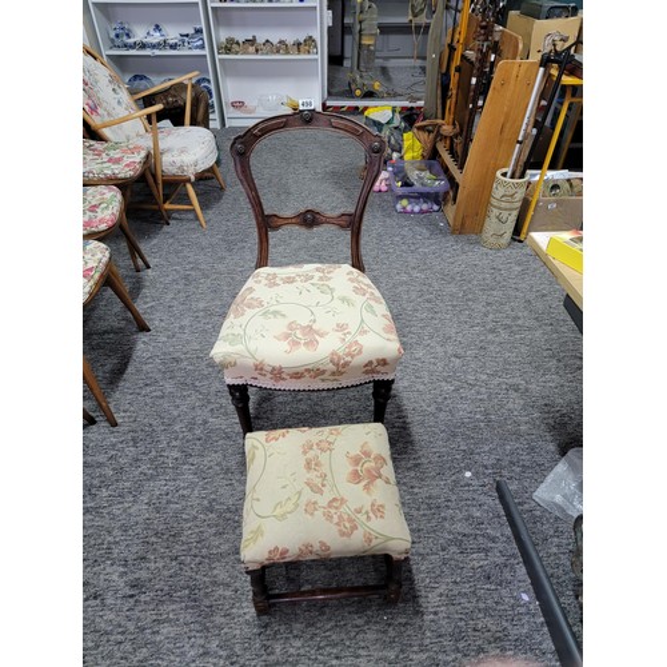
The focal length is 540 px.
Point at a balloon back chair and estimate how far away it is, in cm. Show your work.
Location: (307, 295)
Edges: (307, 388), (310, 111)
Size in pixels = √((310 − 307)² + (388 − 111)²) = 277 px
Physical size ≈ 77.0 cm
Distance = focal length × physical size ÷ size in pixels = 540 × 77.0 ÷ 277 = 150.1 cm
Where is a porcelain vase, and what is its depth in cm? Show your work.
Location: (503, 210)
Edges: (492, 247), (506, 168)
Size in pixels = √((506 − 492)² + (247 − 168)²) = 80 px
Physical size ≈ 35.3 cm
Distance = focal length × physical size ÷ size in pixels = 540 × 35.3 ÷ 80 = 238.3 cm
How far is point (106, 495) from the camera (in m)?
1.570
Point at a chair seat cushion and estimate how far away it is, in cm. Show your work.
Location: (307, 330)
Edges: (219, 335), (395, 327)
Size in pixels = √((395 − 219)² + (335 − 327)²) = 176 px
Physical size ≈ 46.5 cm
Distance = focal length × physical size ÷ size in pixels = 540 × 46.5 ÷ 176 = 142.7 cm
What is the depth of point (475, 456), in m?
1.648
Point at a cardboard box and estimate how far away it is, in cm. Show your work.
Location: (542, 31)
Edges: (508, 30), (580, 26)
Size in pixels = √((580 − 508)² + (30 − 26)²) = 72 px
Physical size ≈ 32.0 cm
Distance = focal length × physical size ÷ size in pixels = 540 × 32.0 ÷ 72 = 240.0 cm
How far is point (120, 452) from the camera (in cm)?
166.5
